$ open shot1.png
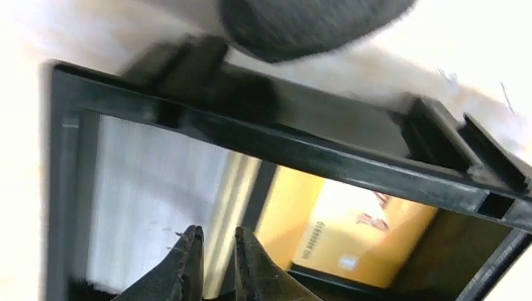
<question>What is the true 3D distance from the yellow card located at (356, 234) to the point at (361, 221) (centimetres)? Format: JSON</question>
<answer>{"value_cm": 0.8}</answer>
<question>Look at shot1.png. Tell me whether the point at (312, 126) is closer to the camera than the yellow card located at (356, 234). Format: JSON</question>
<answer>{"value": true}</answer>
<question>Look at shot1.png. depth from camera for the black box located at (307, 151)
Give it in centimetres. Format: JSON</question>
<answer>{"value_cm": 11.2}</answer>
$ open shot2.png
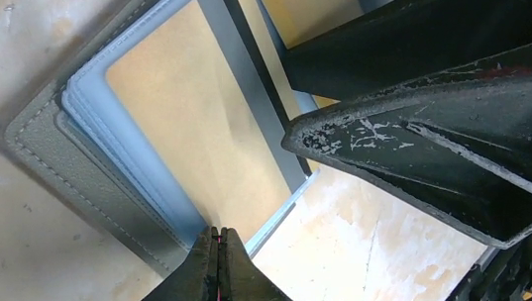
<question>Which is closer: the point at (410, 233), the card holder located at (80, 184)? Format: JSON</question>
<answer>{"value": "card holder located at (80, 184)"}</answer>
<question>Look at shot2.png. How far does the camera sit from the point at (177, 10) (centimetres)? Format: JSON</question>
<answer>{"value_cm": 12.4}</answer>
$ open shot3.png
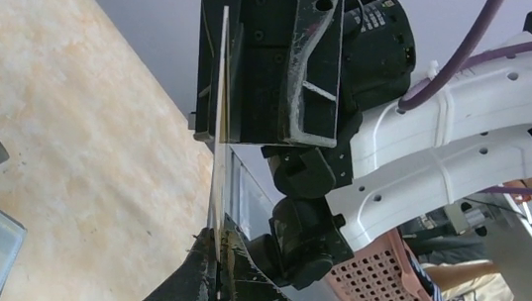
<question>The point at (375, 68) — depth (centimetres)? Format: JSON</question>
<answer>{"value_cm": 30.6}</answer>
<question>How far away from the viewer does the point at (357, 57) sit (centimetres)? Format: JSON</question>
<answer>{"value_cm": 30.1}</answer>
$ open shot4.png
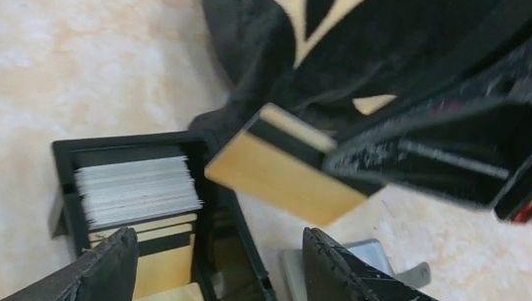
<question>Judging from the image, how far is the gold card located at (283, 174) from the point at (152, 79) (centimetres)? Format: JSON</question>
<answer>{"value_cm": 25.6}</answer>
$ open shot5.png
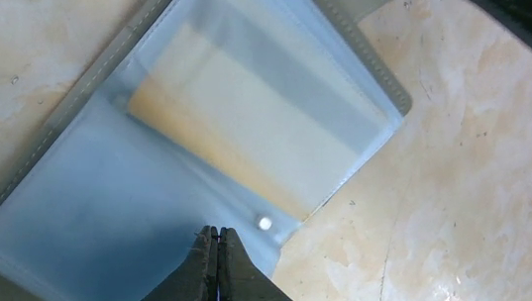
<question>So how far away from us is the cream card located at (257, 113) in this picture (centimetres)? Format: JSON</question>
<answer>{"value_cm": 15.4}</answer>
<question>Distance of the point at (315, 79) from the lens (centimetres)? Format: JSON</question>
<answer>{"value_cm": 16.0}</answer>
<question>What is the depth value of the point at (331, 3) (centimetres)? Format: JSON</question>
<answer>{"value_cm": 18.6}</answer>
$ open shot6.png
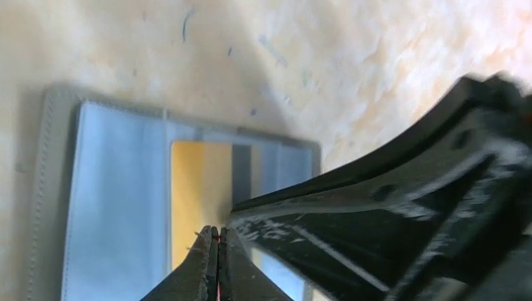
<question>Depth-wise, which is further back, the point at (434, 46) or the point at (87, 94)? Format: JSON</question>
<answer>{"value": "point at (434, 46)"}</answer>
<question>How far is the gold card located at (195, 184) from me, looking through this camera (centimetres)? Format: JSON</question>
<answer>{"value_cm": 21.7}</answer>
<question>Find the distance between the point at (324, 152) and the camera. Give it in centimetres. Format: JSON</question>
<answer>{"value_cm": 27.0}</answer>
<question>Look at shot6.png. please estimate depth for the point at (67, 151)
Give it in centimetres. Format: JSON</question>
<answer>{"value_cm": 18.2}</answer>
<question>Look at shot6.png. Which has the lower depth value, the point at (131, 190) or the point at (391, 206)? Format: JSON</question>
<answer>{"value": "point at (391, 206)"}</answer>
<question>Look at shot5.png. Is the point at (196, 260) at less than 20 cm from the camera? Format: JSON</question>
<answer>{"value": true}</answer>
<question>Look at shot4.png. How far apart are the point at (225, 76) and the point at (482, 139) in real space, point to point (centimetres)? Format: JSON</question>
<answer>{"value_cm": 32.8}</answer>
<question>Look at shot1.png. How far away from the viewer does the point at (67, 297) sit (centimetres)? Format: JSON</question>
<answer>{"value_cm": 15.6}</answer>
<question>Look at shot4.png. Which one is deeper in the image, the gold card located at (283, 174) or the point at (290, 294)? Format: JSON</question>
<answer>{"value": "point at (290, 294)"}</answer>
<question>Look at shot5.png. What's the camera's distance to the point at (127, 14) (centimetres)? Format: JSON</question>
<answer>{"value_cm": 14.6}</answer>
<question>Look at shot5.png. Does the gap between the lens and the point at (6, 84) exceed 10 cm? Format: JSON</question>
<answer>{"value": true}</answer>
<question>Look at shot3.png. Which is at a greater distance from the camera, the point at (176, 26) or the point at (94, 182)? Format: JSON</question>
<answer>{"value": "point at (176, 26)"}</answer>
